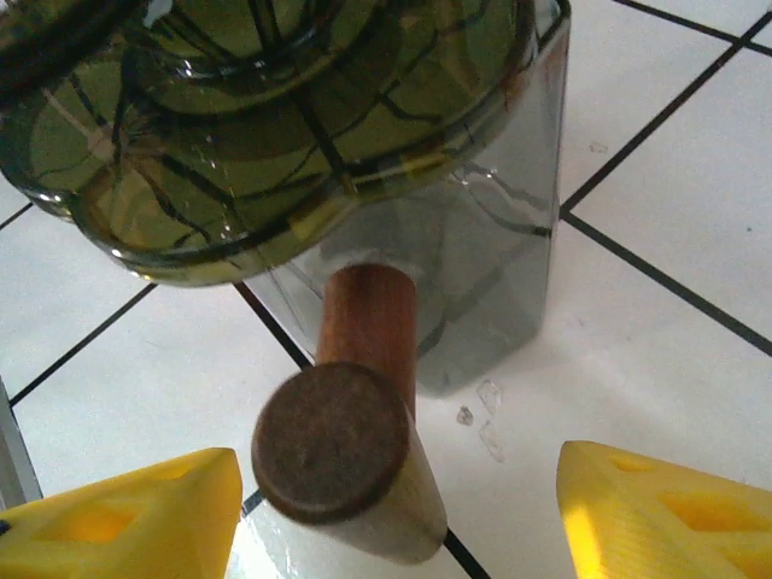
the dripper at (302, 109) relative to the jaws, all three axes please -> 1.4 centimetres left, 6.6 centimetres up, 0.4 centimetres forward
